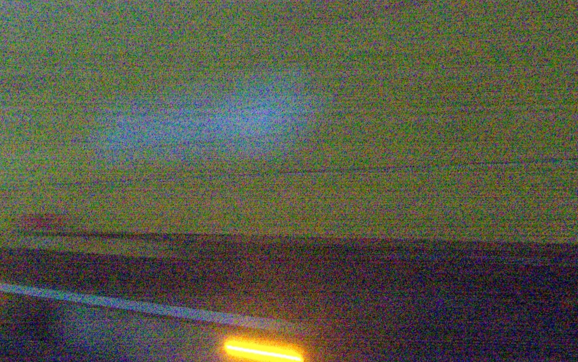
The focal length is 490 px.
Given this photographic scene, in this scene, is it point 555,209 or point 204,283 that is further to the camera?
point 204,283

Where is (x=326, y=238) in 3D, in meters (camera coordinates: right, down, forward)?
(0.16, 0.24, 2.17)

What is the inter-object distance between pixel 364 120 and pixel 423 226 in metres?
0.50

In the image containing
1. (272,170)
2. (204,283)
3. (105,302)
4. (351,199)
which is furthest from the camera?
(204,283)

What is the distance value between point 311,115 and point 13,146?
7.44ft

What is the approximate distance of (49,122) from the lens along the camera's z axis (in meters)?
3.06

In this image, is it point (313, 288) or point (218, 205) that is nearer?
point (218, 205)

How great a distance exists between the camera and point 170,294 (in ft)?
11.1

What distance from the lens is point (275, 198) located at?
231 cm

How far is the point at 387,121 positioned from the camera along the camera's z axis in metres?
2.12

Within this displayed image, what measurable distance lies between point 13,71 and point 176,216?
182cm

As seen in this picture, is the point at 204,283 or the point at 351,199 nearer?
the point at 351,199

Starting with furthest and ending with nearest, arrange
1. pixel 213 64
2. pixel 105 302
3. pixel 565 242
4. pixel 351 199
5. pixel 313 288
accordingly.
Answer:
pixel 313 288
pixel 105 302
pixel 213 64
pixel 351 199
pixel 565 242

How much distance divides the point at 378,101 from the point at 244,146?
67 cm

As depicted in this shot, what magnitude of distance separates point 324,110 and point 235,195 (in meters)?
0.59

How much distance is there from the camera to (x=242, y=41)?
245 cm

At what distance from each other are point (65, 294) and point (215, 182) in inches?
51.3

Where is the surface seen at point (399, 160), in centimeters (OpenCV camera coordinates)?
(45, -8, 208)

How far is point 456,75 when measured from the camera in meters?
2.00

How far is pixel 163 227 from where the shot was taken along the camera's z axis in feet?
8.56

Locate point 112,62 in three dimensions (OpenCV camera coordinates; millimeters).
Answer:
(-1032, -666, 2830)

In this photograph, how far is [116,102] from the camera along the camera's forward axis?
9.22ft

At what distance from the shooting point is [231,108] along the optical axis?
243cm
